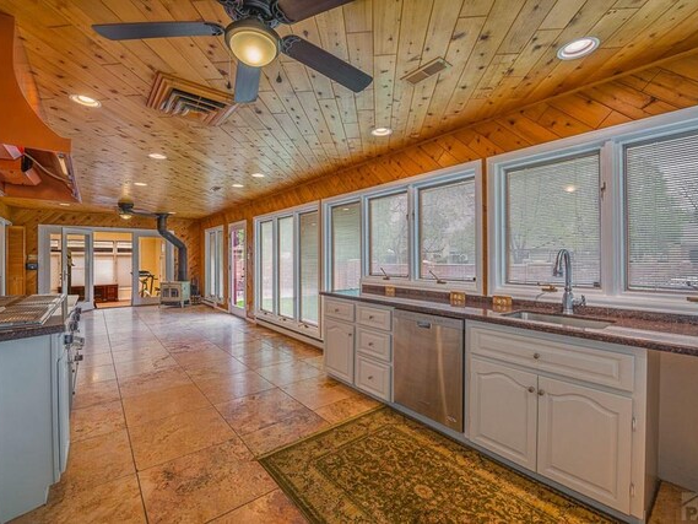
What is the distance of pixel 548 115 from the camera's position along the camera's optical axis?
2.42 meters

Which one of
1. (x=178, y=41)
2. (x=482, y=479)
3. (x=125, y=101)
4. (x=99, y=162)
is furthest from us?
(x=99, y=162)

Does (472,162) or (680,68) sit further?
(472,162)

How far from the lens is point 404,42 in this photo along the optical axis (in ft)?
5.73

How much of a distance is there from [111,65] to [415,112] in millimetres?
2072

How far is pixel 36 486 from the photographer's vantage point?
163cm

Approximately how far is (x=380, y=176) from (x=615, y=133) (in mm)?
2094

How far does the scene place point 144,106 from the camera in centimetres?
239

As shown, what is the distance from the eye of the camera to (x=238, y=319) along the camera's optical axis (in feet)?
22.5

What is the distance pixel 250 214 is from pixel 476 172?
485 cm

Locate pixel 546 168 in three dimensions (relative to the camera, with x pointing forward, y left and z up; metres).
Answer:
(2.54, -1.51, 0.72)

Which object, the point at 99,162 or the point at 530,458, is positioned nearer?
the point at 530,458

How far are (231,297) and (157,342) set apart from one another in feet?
8.96

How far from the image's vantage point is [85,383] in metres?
3.26

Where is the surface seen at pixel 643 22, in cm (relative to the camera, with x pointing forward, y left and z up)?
(166, -145, 118)

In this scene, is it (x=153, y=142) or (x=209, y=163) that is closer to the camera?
(x=153, y=142)

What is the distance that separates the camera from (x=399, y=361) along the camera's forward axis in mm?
2723

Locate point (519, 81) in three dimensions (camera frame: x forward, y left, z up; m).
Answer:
(2.18, -1.12, 1.19)

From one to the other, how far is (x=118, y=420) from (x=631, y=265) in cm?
394

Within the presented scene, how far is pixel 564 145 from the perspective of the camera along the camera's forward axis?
234 cm

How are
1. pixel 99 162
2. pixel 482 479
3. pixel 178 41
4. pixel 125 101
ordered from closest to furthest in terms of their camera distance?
pixel 178 41 → pixel 482 479 → pixel 125 101 → pixel 99 162

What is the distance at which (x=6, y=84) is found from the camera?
1520 mm

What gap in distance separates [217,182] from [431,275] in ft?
11.3
